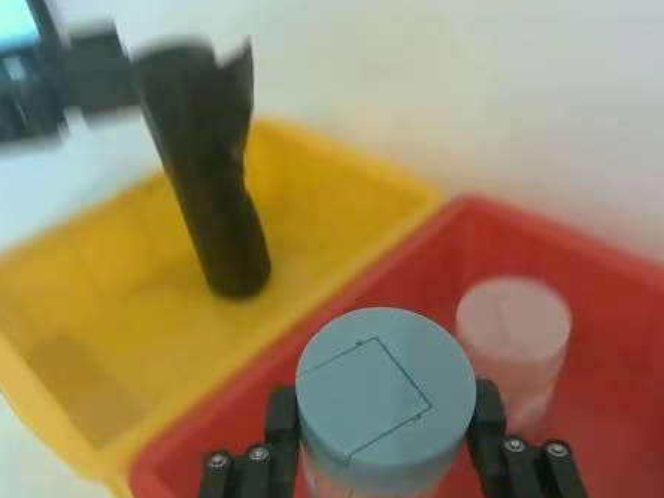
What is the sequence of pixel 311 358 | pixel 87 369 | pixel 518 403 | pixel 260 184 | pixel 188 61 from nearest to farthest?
pixel 311 358, pixel 518 403, pixel 188 61, pixel 87 369, pixel 260 184

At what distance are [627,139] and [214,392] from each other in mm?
254

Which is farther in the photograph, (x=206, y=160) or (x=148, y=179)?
(x=148, y=179)

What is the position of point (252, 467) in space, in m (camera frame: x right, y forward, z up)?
(-0.019, 0.143, -0.054)

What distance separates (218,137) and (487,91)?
0.552 feet

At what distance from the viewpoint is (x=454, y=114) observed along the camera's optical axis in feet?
1.293

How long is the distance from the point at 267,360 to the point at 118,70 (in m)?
0.142

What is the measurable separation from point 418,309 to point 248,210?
0.393 feet

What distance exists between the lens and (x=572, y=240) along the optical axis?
0.314m

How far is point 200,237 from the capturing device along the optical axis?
368mm

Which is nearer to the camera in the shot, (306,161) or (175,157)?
(175,157)

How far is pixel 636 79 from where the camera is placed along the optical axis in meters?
0.298

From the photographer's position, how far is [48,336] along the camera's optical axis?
0.390m

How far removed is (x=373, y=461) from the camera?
14.2cm

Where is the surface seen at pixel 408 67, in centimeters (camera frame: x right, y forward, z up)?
(5.2, 40.2, 12.3)

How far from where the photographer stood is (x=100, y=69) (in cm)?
18.3

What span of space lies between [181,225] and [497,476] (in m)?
0.334

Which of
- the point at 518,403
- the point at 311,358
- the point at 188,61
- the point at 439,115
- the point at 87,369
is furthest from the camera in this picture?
the point at 439,115

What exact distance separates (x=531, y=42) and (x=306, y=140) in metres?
0.161

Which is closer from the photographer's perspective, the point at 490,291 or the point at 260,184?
the point at 490,291

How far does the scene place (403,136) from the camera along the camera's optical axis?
439 millimetres

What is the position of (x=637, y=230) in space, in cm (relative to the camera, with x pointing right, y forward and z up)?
(18.0, 33.9, 1.1)

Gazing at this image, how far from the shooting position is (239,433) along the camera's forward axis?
0.267 meters
